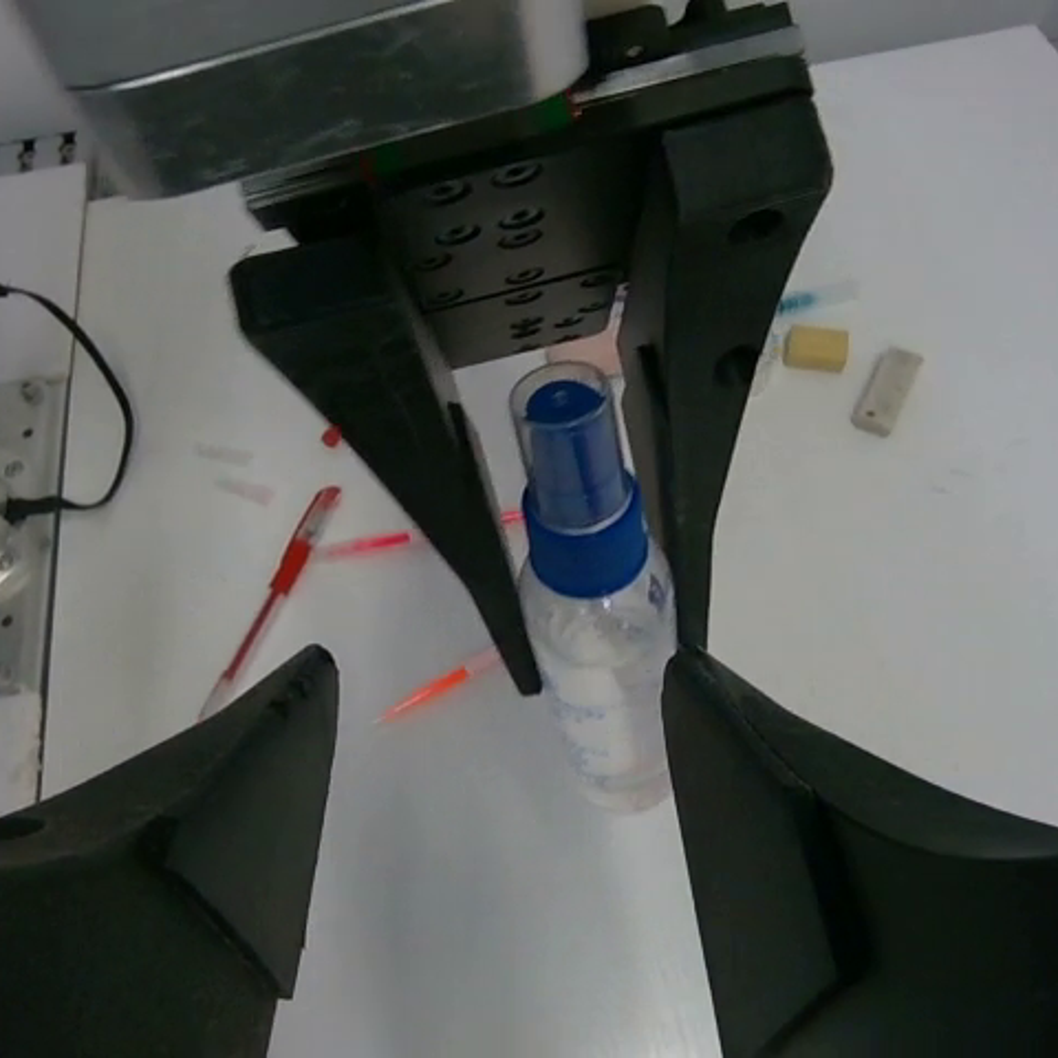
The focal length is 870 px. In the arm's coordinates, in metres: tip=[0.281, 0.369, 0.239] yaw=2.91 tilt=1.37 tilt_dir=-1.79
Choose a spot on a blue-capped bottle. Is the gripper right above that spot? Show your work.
Blue-capped bottle: at (596, 578)
Spot straight below the gripper: (542, 891)
Error right in the image ≈ 0.018 m
Error up in the image ≈ 0.020 m
Image right, in the arm's axes = (cos(yaw), sin(yaw)) = (cos(2.91), sin(2.91)) = (-0.973, 0.230)
Image up, in the arm's axes = (-sin(yaw), cos(yaw)) = (-0.230, -0.973)
Move = error right × image right + error up × image up = 0.018 × (-0.973, 0.230) + 0.020 × (-0.230, -0.973) = (-0.022, -0.015) m
Goal = tip + move = (0.281, 0.369) + (-0.022, -0.015) = (0.259, 0.354) m
Distance to move = √((-0.022)² + (-0.015)²) = 0.027 m
Lined up (within 0.02 m)? 0.027 ≥ 0.02, so no
